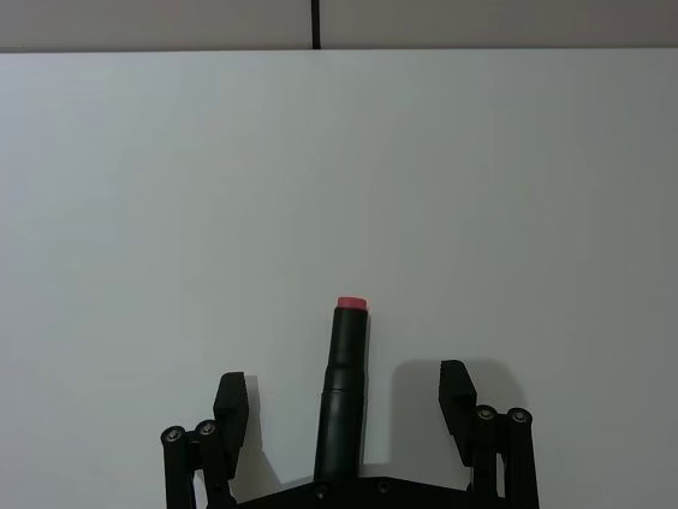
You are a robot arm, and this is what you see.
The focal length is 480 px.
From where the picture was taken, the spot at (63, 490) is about 7.3 inches away.
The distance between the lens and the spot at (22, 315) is 8.4 inches.
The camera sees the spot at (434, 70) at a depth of 10.7 inches.
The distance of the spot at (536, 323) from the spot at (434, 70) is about 6.0 inches.
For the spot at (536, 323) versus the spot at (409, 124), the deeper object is the spot at (409, 124).
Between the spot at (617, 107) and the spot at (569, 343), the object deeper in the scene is the spot at (617, 107).
